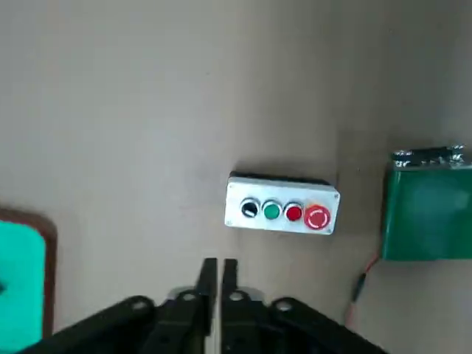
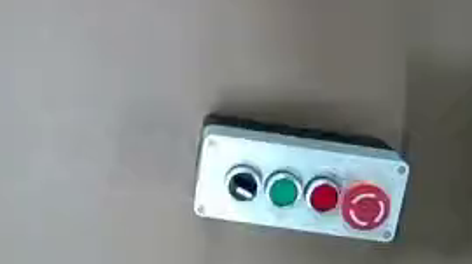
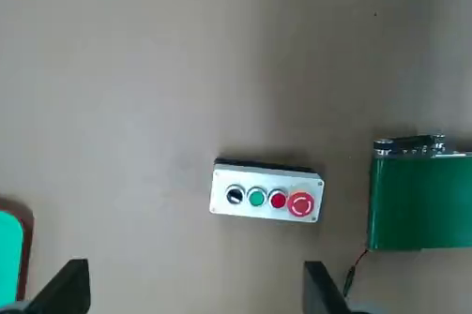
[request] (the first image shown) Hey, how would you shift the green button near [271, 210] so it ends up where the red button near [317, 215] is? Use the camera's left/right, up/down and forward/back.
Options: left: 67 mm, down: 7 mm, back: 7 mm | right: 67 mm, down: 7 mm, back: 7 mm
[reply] right: 67 mm, down: 7 mm, back: 7 mm
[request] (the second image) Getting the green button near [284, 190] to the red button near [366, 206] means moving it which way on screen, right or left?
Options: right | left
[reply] right
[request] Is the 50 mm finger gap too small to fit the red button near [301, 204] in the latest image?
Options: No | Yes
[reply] No
